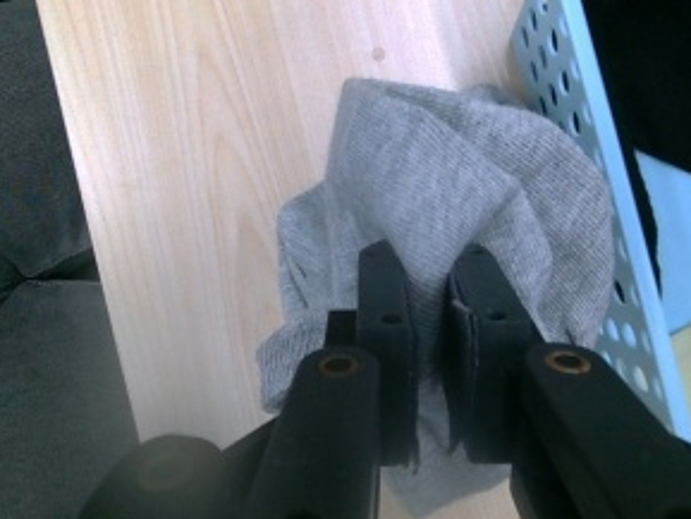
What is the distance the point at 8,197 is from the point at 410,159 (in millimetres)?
340

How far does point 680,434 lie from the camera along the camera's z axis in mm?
142

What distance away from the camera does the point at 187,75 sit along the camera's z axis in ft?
0.800

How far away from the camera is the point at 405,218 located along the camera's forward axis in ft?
0.342

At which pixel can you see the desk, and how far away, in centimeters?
(202, 108), 24.3 centimeters

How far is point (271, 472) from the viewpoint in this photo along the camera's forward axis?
0.054m

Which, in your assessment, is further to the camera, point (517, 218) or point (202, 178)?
point (202, 178)

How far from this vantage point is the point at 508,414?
0.078 meters

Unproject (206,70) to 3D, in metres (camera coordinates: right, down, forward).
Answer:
(-0.064, -0.088, 0.243)

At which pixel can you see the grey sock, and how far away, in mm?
[467,180], 102 mm

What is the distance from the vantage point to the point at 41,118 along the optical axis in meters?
0.336

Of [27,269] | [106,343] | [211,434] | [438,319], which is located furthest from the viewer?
[27,269]

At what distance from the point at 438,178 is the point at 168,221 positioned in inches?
6.81

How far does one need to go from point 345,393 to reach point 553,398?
2.6cm

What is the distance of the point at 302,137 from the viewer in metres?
0.238

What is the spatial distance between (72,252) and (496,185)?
0.373 meters

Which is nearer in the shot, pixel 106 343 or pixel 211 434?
pixel 211 434

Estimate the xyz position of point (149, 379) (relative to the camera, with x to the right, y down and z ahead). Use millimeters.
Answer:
(-89, 55, 243)

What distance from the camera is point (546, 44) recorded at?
183 mm
